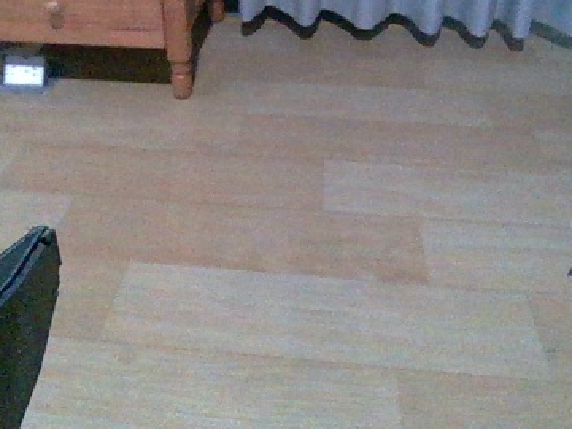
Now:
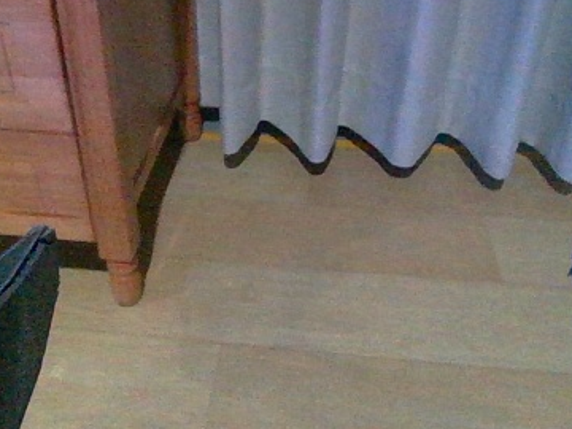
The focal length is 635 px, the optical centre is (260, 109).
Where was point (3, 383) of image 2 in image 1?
on the gripper
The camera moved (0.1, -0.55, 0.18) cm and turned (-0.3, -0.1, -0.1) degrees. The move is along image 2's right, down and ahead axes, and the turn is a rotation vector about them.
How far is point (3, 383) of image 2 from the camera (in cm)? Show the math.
In image 1: it moves with the camera, so can't triangulate
Estimated depth ≈ 8.3 cm
